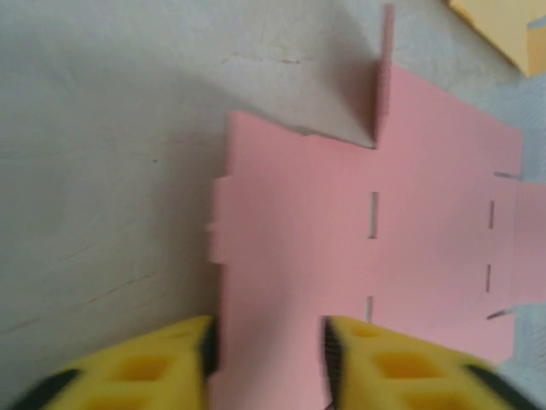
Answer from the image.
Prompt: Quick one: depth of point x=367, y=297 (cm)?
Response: 14.0cm

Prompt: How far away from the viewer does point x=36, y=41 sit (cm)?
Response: 6.7cm

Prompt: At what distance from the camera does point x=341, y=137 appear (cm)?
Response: 12.9cm

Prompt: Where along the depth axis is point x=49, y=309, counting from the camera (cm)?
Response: 7.0cm

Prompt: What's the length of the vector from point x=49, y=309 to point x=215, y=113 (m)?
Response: 0.062m

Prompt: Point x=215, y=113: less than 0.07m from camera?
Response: no

